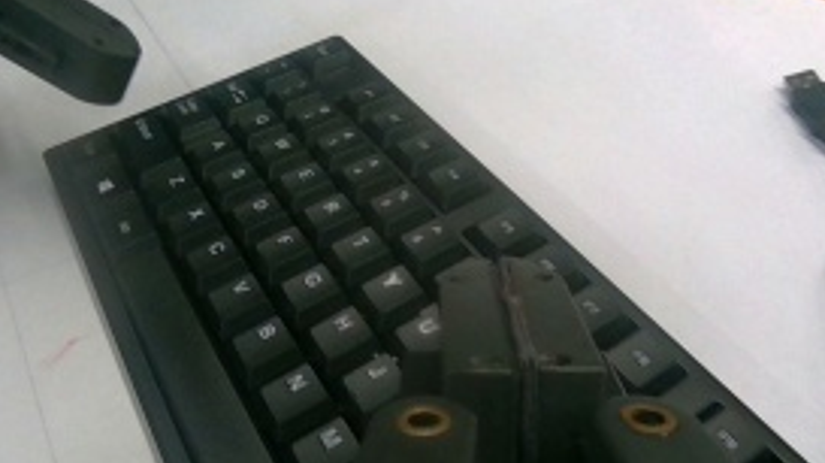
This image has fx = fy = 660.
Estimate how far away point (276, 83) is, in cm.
25.6
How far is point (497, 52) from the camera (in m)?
0.302
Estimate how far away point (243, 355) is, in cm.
17.6
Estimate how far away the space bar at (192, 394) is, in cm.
16.8
